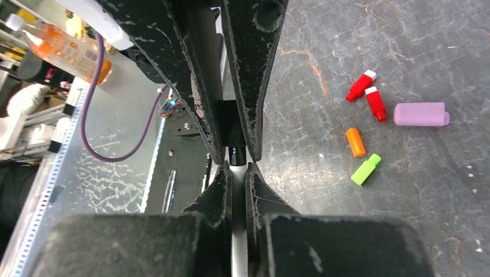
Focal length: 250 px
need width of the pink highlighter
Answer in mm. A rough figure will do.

Approximately 23 millimeters

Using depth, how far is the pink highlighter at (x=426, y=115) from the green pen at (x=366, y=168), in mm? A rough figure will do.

Approximately 73 millimeters

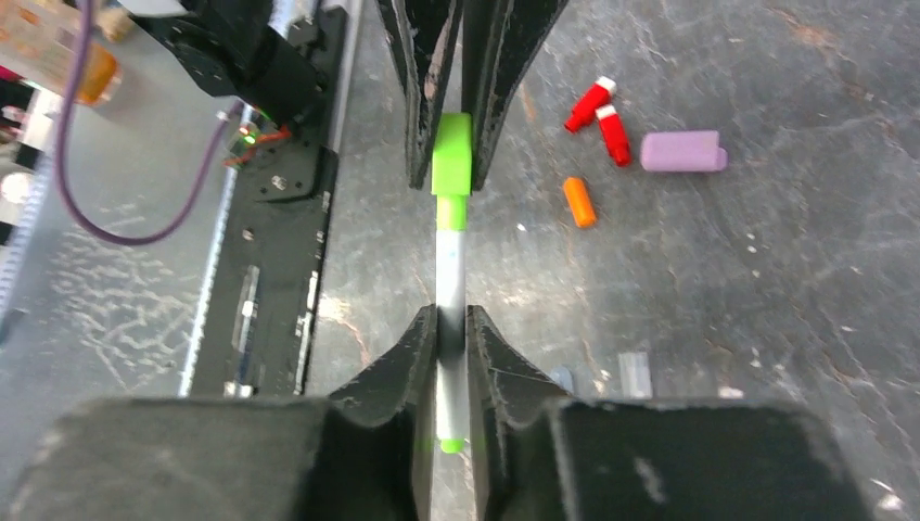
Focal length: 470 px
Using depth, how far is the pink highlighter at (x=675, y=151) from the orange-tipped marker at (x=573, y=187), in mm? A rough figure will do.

Approximately 61 millimeters

